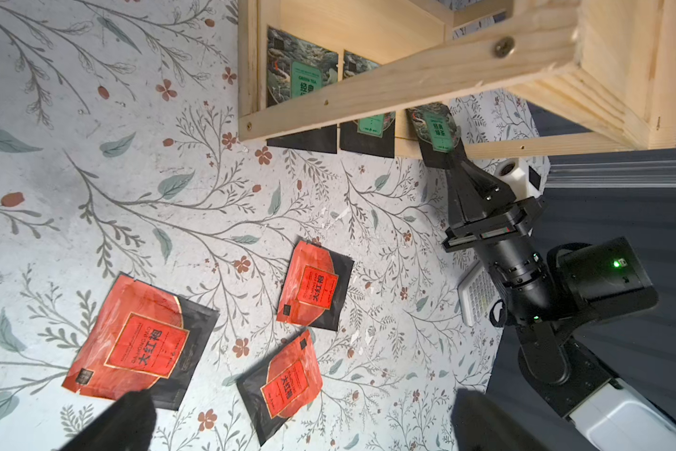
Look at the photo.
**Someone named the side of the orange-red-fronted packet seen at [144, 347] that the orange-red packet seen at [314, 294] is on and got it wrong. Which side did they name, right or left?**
left

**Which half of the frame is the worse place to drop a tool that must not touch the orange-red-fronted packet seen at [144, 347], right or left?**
left

